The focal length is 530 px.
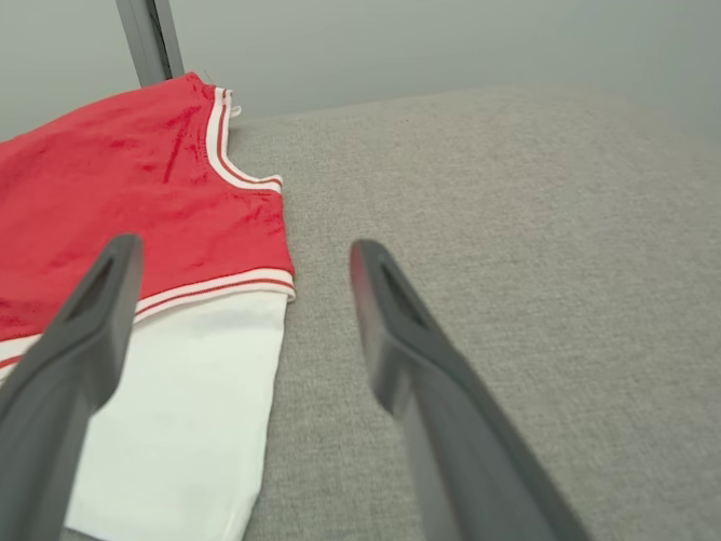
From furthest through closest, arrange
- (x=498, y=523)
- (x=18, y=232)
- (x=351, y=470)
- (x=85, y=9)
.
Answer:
(x=85, y=9)
(x=18, y=232)
(x=351, y=470)
(x=498, y=523)

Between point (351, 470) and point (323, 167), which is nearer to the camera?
point (351, 470)

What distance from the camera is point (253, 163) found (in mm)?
372

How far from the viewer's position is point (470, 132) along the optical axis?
398mm

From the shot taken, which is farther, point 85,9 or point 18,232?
point 85,9

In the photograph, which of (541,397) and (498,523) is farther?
(541,397)

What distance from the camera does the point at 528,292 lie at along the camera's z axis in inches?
10.77

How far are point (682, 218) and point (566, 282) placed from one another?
0.090 metres

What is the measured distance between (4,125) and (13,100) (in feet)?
0.141

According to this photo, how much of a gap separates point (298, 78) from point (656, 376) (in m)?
0.581

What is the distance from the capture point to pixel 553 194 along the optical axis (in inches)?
13.18

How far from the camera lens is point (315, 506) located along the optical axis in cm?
19.6

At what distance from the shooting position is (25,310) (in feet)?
0.746

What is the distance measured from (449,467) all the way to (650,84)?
0.852m

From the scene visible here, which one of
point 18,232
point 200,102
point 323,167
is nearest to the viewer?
point 18,232

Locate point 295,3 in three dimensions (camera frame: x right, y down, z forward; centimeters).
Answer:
(-7.9, -33.4, 63.3)

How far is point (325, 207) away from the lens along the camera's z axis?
323 millimetres

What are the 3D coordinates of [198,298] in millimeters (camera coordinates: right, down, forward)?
(-78, 14, 248)

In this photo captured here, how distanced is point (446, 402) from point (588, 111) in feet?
1.317

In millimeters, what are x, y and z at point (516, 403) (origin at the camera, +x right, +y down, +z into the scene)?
(60, 52, 230)

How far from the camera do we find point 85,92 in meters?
0.645

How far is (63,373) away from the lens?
68 mm

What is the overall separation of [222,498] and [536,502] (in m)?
0.151
